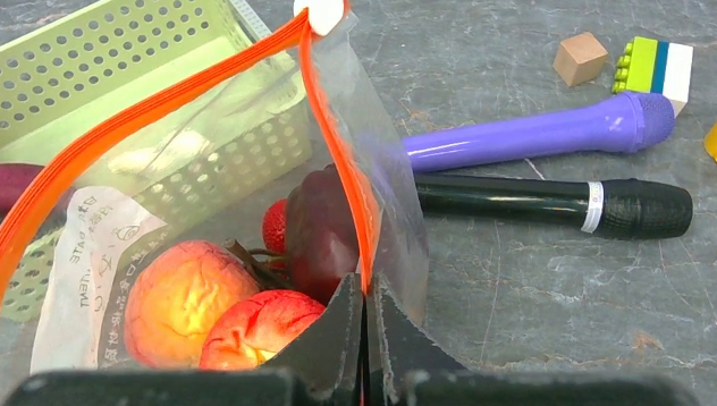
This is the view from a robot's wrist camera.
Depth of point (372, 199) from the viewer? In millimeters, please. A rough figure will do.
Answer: Approx. 143 mm.
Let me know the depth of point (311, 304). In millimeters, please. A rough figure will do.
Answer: Approx. 199 mm.
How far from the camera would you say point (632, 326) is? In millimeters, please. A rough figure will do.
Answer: Approx. 335 mm.
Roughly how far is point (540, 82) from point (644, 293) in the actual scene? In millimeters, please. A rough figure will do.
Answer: Approx. 209 mm.
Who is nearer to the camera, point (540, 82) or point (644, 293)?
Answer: Point (644, 293).
